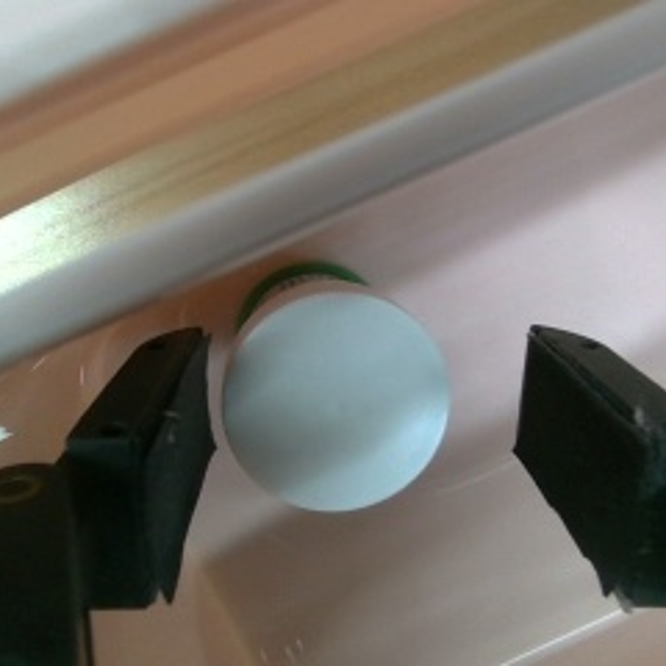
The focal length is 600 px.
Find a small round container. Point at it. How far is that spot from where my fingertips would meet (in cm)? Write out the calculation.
Where the fingertips would meet: at (359, 373), depth ≈ 11.4 cm
Small round container: at (339, 387), depth ≈ 8.8 cm
Forward = object depth - fingertip depth = 8.8 - 11.4 = -2.6 cm
Right of the fingertips ≈ -0.5 cm
Down from the fingertips ≈ 0.0 cm
Distance = √(forward² + right² + down²) = √((-2.6)² + (-0.5)² + 0.0²) = 2.6 cm
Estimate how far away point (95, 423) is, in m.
0.07
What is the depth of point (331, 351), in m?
0.09
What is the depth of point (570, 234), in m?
0.16
